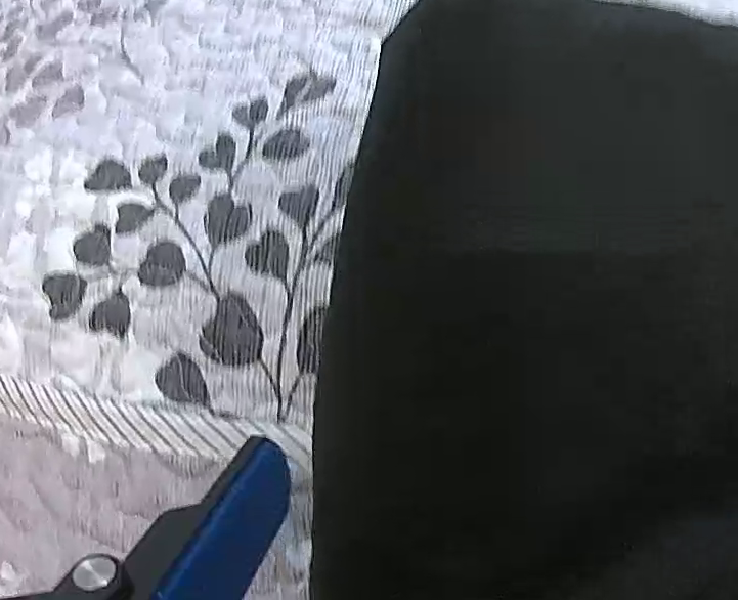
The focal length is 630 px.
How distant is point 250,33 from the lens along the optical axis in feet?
1.022

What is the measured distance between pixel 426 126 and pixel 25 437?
0.661 ft

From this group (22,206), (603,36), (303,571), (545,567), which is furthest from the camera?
(22,206)

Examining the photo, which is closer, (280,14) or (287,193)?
(287,193)

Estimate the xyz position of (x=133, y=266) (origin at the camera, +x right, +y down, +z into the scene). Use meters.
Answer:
(-0.101, -0.013, 0.254)

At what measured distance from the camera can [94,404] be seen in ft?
0.764

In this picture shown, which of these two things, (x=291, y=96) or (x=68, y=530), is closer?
(x=68, y=530)

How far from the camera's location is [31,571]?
21.1 centimetres

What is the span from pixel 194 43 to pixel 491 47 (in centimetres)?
19.8

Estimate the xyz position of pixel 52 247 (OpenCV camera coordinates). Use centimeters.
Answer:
(-14.7, -2.2, 26.3)

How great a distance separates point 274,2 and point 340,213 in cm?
15.2

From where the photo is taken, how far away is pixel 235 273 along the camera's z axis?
247mm

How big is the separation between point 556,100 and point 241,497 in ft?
0.444

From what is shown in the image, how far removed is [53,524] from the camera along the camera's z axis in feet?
0.712

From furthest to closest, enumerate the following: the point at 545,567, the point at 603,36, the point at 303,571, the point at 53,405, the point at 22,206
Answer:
the point at 22,206 → the point at 53,405 → the point at 303,571 → the point at 603,36 → the point at 545,567

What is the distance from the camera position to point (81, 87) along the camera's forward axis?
310 mm

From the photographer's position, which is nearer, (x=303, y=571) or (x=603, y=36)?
(x=603, y=36)

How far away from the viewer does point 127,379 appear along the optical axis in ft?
0.774

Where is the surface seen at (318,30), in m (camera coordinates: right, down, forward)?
(-0.031, -0.137, 0.306)

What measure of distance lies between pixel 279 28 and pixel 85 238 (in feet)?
0.479

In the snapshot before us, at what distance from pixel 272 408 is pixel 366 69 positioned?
0.164 metres

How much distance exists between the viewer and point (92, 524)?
8.50 inches

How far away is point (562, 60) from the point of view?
0.174 meters
